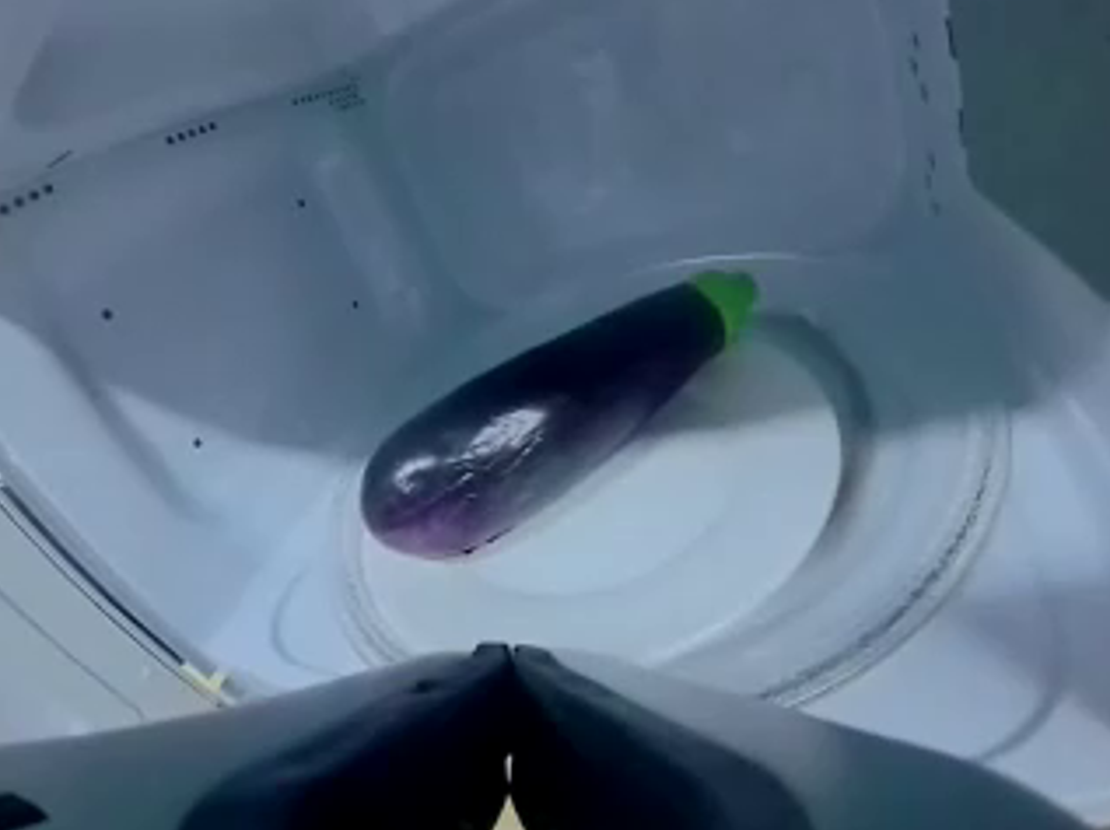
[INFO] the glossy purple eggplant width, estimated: 0.044 m.
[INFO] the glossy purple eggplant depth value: 0.160 m.
